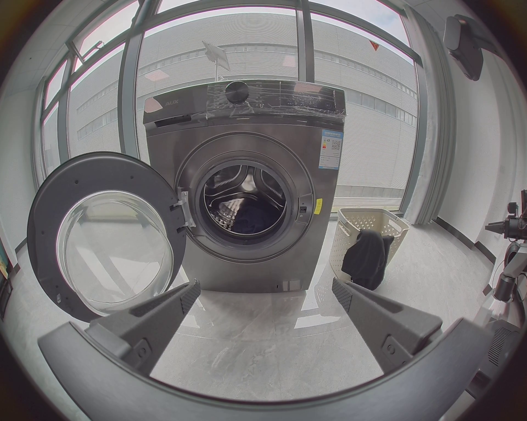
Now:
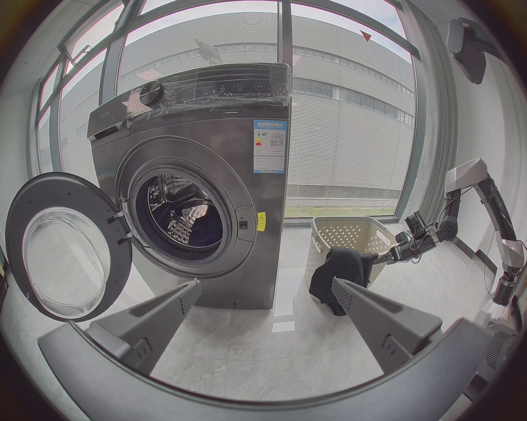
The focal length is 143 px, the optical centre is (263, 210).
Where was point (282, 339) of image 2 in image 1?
[320, 315]
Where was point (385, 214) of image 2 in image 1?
[391, 210]
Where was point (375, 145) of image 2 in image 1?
[382, 147]
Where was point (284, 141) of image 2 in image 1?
[340, 146]
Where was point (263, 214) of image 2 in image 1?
[320, 200]
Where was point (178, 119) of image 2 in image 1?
[263, 120]
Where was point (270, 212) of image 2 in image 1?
[325, 199]
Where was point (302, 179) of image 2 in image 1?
hidden
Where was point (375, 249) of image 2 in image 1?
[388, 236]
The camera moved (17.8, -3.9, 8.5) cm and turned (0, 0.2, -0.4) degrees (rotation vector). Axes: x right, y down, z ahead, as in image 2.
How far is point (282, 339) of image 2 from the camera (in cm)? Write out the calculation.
In image 1: (320, 315)
Lens distortion: too large to triangulate
Depth by eye ≈ 44.9 cm
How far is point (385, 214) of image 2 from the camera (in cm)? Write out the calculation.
In image 1: (391, 210)
Lens distortion: too large to triangulate
Depth by eye ≈ 134.5 cm
